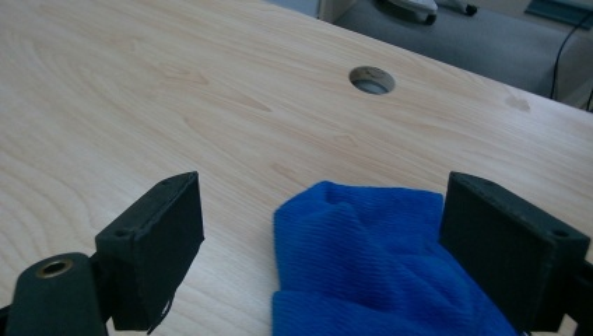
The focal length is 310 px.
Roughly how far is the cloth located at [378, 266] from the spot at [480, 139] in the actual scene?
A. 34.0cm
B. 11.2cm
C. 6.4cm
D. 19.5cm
D. 19.5cm
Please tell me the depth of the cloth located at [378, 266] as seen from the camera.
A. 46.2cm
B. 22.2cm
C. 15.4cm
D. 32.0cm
C. 15.4cm
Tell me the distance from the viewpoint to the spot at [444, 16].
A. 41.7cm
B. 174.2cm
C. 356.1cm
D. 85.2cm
B. 174.2cm
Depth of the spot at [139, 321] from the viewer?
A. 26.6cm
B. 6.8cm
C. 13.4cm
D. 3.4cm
B. 6.8cm
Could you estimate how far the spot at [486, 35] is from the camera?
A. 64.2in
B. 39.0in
A. 64.2in
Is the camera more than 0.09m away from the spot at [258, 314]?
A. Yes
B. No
A. Yes
